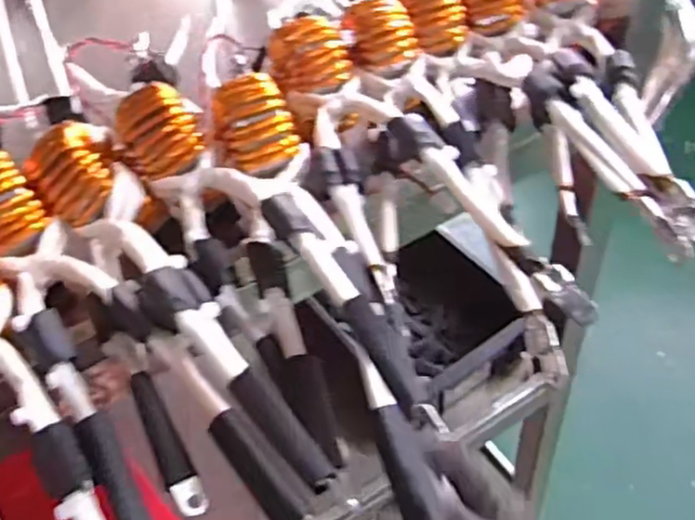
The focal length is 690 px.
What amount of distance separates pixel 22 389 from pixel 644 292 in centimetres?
169.0

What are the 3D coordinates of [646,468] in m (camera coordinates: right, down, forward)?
(0.538, 0.376, 1.243)

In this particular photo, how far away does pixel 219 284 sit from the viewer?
0.36m

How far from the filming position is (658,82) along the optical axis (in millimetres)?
572

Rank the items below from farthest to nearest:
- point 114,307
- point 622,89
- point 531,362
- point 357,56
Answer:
point 531,362 → point 357,56 → point 622,89 → point 114,307

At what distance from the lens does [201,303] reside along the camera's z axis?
31.9cm

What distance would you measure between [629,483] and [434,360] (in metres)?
0.68

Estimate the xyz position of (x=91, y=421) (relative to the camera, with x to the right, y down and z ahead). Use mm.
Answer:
(-120, 76, 324)

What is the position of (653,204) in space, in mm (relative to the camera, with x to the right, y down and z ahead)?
(144, -26, 324)

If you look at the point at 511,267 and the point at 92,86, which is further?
the point at 92,86

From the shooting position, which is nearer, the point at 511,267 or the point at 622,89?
the point at 511,267

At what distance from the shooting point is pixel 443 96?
1.452 ft

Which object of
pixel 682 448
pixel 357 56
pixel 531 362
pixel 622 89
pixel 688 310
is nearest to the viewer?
pixel 622 89

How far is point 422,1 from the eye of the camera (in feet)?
1.53

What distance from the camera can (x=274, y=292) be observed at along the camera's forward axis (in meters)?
0.36

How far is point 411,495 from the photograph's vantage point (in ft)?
0.97

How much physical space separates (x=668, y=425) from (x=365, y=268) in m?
1.09

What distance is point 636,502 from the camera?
1.25 meters

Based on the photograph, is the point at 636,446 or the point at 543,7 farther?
the point at 636,446

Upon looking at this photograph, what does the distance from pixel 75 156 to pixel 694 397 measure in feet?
3.87

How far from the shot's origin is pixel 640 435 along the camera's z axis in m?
1.27

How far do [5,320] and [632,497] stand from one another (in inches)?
47.47

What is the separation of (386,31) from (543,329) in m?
0.23
